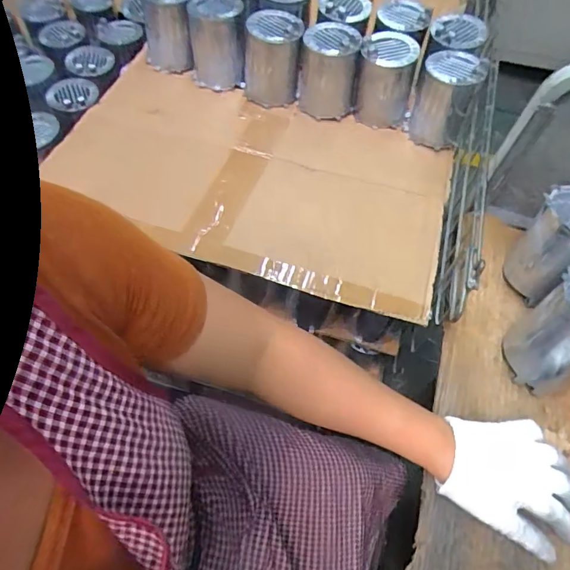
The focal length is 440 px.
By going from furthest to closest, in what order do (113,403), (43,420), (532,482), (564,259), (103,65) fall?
(103,65) > (564,259) > (532,482) > (113,403) > (43,420)

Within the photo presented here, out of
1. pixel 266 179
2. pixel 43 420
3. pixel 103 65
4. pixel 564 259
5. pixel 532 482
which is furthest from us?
pixel 103 65

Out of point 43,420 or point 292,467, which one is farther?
point 292,467

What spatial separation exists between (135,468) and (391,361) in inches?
18.95

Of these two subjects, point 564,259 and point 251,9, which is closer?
point 564,259

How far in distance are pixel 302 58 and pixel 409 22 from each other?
0.186m

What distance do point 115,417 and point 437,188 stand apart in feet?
1.833

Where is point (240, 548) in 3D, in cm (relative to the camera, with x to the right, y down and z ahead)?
(-5.2, 30.6, 51.4)

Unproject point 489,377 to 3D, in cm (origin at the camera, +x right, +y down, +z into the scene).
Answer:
(24.0, 10.9, 51.9)

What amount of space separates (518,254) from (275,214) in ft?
1.075

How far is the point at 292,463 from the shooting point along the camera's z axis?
59.3 cm

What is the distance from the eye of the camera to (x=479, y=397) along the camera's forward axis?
1.655 ft

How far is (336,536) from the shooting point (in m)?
0.592

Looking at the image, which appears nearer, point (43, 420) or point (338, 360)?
point (43, 420)

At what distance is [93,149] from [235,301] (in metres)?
0.418

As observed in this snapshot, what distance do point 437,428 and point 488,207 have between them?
38.7 cm

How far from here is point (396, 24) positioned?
70.2cm

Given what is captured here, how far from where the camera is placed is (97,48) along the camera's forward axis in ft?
2.738

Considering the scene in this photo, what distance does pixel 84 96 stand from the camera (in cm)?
76.2

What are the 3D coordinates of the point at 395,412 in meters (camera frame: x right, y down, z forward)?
(0.108, 0.124, 0.431)

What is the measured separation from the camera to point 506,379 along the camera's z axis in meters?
0.520

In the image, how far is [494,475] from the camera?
17.05 inches

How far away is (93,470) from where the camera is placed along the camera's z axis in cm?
27.4
